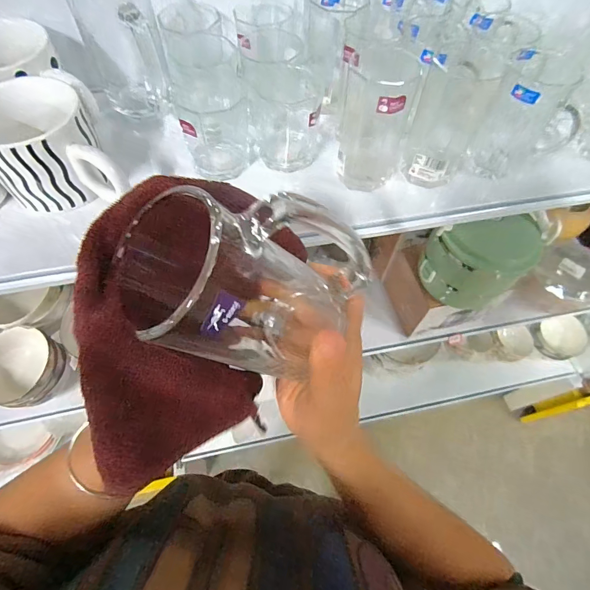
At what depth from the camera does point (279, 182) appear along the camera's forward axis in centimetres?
39.3

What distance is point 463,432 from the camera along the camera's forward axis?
52.35 inches

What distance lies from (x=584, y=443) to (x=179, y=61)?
64.65 inches

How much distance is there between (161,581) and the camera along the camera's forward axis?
20.9 centimetres

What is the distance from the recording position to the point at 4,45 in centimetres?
38.2

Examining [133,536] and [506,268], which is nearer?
[133,536]

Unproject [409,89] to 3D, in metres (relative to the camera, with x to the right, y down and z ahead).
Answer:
(0.114, -0.205, 0.364)

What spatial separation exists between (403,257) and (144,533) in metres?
0.572

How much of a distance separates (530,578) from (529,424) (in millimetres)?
458

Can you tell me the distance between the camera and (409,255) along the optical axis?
26.05 inches

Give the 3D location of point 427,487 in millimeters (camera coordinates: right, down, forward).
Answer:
(450, 650, 1267)

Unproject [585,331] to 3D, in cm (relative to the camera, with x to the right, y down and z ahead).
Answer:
(80.5, 9.9, 104.1)

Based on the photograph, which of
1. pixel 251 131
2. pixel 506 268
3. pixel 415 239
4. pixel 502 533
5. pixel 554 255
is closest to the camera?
pixel 251 131

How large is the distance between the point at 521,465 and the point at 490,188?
1.280 meters

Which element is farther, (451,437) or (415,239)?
(451,437)

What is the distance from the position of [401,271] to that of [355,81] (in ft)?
1.278

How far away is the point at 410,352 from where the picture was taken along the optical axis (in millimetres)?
963

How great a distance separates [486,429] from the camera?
133.6cm

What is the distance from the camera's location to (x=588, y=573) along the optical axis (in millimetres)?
1141

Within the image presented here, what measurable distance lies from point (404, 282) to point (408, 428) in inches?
31.13

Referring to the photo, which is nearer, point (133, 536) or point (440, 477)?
point (133, 536)

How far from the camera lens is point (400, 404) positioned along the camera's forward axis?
1.110 metres

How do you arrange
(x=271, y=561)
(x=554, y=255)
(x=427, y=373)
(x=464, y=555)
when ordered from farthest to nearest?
(x=427, y=373) → (x=554, y=255) → (x=464, y=555) → (x=271, y=561)
